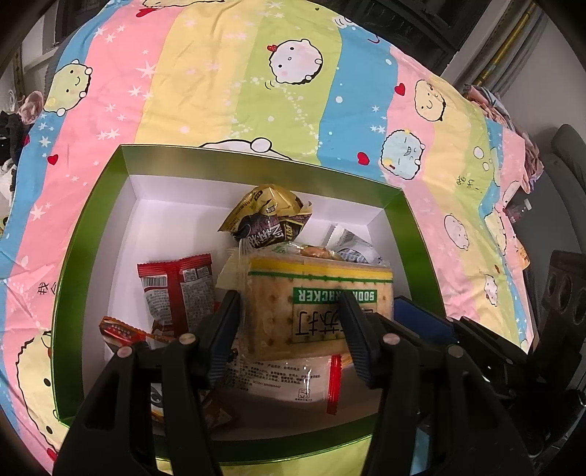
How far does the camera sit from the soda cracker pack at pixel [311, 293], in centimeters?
roughly 11.4 cm
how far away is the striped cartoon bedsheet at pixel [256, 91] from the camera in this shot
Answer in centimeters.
roughly 24.2 cm
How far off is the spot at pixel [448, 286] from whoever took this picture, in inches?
roughly 10.2 in
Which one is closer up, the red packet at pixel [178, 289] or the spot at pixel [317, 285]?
the spot at pixel [317, 285]
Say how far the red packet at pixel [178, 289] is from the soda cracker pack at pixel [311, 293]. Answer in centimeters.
roughly 9.9 cm
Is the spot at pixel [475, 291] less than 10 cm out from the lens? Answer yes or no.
no
